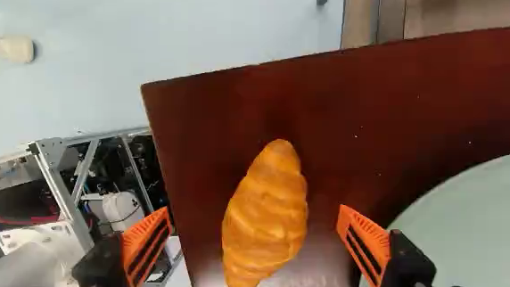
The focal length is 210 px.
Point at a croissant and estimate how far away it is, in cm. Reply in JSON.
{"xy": [264, 225], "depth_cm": 15.4}
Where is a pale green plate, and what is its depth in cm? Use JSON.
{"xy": [470, 224], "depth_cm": 17.1}
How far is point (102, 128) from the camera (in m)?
0.97
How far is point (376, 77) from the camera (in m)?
0.16
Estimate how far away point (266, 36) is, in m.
0.78
